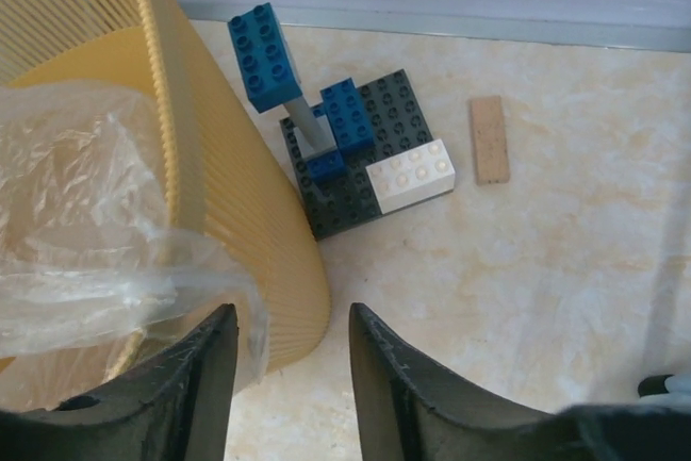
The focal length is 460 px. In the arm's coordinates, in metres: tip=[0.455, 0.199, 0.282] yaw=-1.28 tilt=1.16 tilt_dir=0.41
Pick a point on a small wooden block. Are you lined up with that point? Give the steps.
Small wooden block: at (488, 120)
Spot straight below the gripper: (380, 355)
Gap right in the image ≈ 0.103 m
Gap up in the image ≈ 0.194 m
Image right, in the arm's axes = (cos(yaw), sin(yaw)) = (cos(-1.28), sin(-1.28)) = (0.287, -0.958)
Image up, in the arm's axes = (-sin(yaw), cos(yaw)) = (0.958, 0.287)
Move = gap right × image right + gap up × image up = 0.103 × (0.287, -0.958) + 0.194 × (0.958, 0.287) = (0.215, -0.043) m
New position = tip + move = (0.455, 0.199) + (0.215, -0.043) = (0.670, 0.156) m
Distance to move = √(0.215² + (-0.043)²) = 0.219 m
Lined up (within 0.02 m)? 0.219 ≥ 0.02, so no
